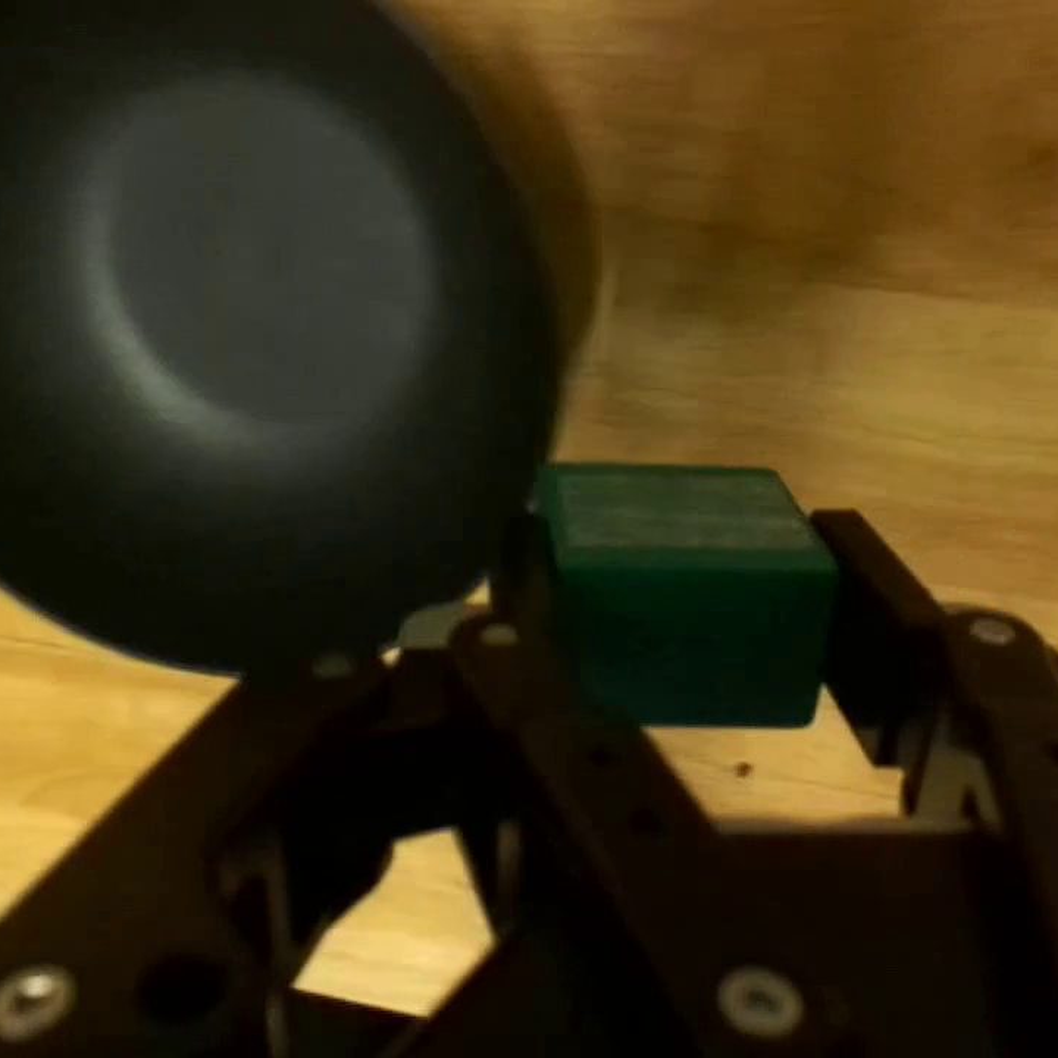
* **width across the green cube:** 37 millimetres
